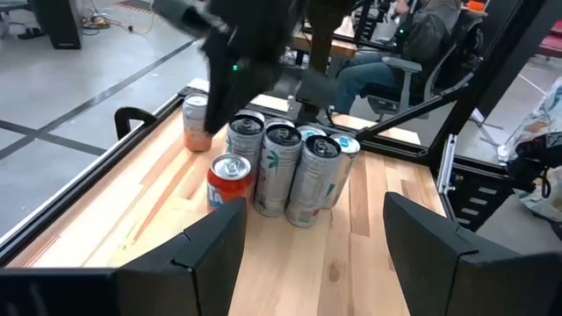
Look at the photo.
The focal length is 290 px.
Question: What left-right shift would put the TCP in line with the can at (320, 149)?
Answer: 4 cm to the right

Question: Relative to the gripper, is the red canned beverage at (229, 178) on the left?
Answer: yep

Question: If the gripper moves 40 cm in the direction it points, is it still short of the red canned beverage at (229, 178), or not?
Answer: nope

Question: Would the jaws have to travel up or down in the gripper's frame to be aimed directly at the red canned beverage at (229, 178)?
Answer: down

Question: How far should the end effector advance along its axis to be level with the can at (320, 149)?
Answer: 30 cm

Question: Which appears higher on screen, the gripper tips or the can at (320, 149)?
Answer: the can at (320, 149)

